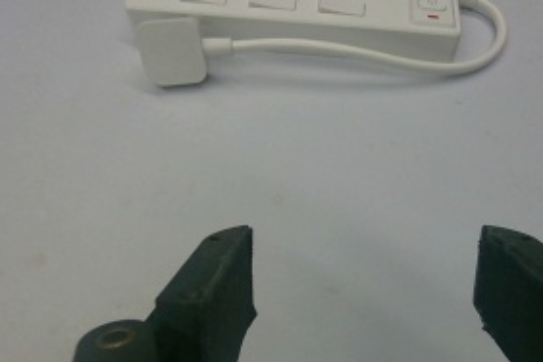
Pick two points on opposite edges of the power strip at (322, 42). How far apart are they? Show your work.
Physical span ≈ 19.3 cm
Opposite edges: (137, 42), (457, 42)
Apparent span = 457 − 137 = 320 px
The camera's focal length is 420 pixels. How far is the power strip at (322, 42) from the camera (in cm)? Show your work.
Depth = focal length × physical span / apparent span = 420 × 19.3 / 320 = 25.3 cm
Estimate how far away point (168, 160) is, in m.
0.234
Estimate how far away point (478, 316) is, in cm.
19.8
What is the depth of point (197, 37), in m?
0.241
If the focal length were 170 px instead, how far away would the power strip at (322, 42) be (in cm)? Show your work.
Depth = focal length × physical span / apparent span = 170 × 19.3 / 320 = 10.3 cm
